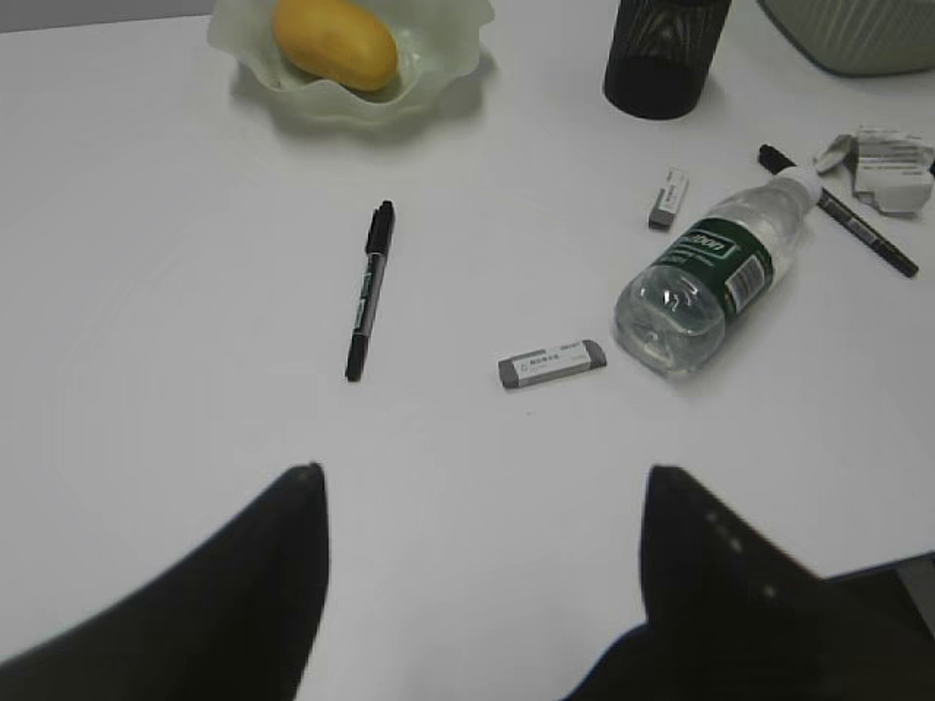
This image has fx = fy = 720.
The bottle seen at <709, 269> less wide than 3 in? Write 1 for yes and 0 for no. 1
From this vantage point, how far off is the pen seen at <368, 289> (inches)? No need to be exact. 17 in
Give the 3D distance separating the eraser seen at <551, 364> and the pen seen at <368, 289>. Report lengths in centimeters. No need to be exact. 12 cm
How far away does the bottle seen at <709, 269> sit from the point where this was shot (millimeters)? 381 mm
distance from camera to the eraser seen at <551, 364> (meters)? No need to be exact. 0.41 m
